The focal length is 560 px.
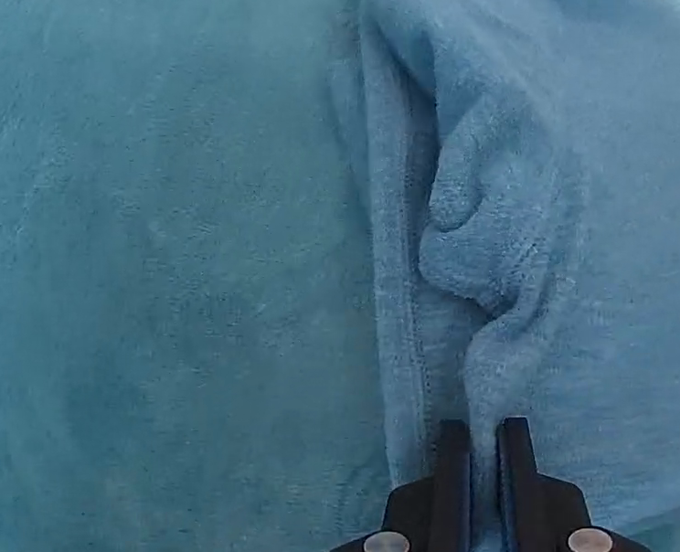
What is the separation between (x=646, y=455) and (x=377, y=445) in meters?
0.072

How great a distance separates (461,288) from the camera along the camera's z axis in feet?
0.456

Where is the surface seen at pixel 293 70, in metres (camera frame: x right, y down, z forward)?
(-0.020, -0.076, 0.201)

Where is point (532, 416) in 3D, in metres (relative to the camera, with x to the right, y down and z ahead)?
(0.045, 0.033, 0.124)

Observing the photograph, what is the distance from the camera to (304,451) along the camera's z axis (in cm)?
13.7

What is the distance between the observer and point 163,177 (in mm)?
164

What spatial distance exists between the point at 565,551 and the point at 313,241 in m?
0.118

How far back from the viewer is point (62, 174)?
0.155 m

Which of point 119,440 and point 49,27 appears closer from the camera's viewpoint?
point 119,440

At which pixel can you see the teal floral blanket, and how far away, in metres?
(65,259), 0.143 metres

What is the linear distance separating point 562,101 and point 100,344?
150mm

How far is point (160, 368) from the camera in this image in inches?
5.42

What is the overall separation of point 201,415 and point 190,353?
16 millimetres

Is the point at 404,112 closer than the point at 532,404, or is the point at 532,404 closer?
the point at 532,404

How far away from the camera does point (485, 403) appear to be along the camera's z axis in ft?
0.382

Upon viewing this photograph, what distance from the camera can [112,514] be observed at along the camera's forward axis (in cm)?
11.7

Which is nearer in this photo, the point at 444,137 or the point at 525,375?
the point at 525,375

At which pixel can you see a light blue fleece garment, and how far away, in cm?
[568,231], 13.7 cm

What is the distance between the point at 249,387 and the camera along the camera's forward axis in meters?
0.142
